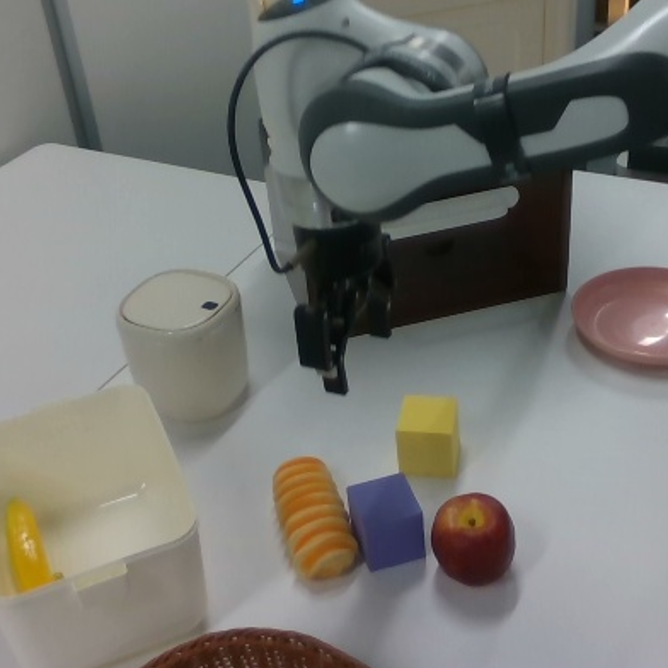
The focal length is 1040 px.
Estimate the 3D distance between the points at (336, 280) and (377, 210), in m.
0.176
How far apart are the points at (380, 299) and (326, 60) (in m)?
0.270
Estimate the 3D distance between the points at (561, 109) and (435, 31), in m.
0.164
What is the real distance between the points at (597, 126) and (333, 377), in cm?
36.4
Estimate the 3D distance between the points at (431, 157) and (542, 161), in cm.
6.9
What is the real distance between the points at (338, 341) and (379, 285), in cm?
7.2
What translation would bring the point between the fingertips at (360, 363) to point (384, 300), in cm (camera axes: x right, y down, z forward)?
2.2, -5.8, 0.4
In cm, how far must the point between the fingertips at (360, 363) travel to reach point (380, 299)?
6.2
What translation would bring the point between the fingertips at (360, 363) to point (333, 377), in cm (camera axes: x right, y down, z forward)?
-2.5, 0.7, -5.8
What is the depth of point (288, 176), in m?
0.814
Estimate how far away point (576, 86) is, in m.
0.614
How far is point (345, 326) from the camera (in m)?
0.886
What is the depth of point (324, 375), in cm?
90.1
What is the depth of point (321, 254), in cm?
85.2
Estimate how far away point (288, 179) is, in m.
0.816
